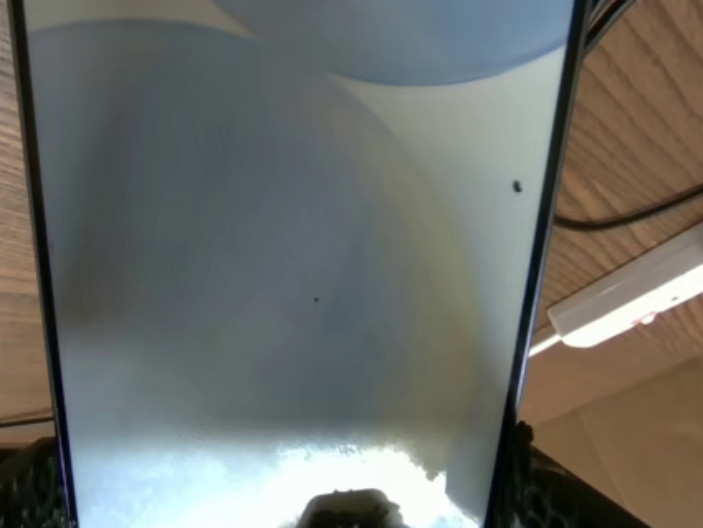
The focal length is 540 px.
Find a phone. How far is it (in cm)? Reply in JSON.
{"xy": [295, 134], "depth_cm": 6.7}
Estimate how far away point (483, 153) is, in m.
0.067
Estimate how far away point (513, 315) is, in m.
0.078
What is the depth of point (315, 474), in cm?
8.9
